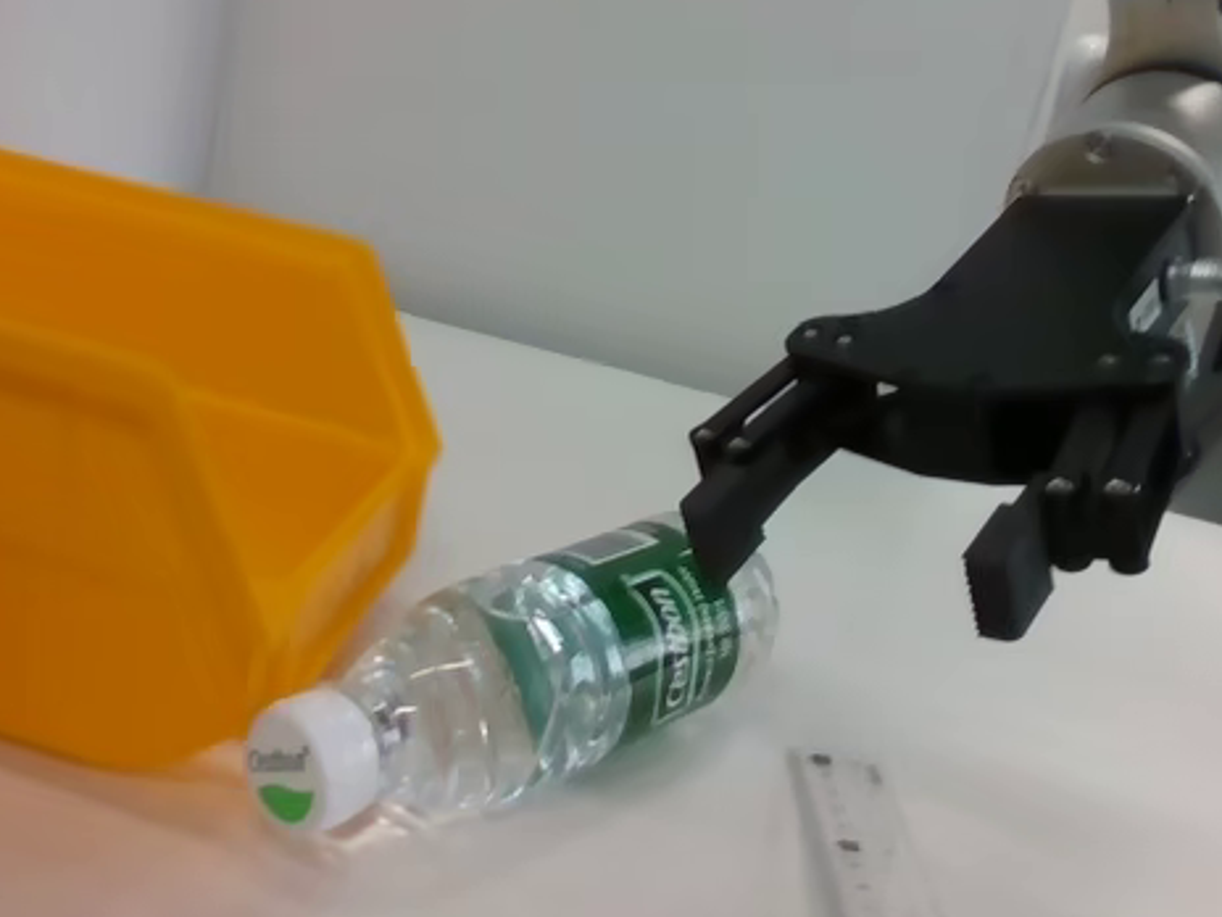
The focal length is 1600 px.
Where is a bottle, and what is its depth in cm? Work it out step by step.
Pixel: (541, 665)
Edge pixels: (464, 580), (557, 781)
Size in the image = sqrt((557 - 464)**2 + (781 - 580)**2) = 221 px
True size ~ 6.0 cm
Distance from the camera = focal length * true size / size in the image = 1600 * 6.0 / 221 = 43.4 cm
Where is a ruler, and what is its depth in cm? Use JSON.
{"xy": [862, 865], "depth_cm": 45.0}
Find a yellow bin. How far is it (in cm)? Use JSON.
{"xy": [101, 441], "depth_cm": 38.3}
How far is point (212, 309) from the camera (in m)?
0.511
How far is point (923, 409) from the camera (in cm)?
34.7
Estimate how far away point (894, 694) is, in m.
0.552
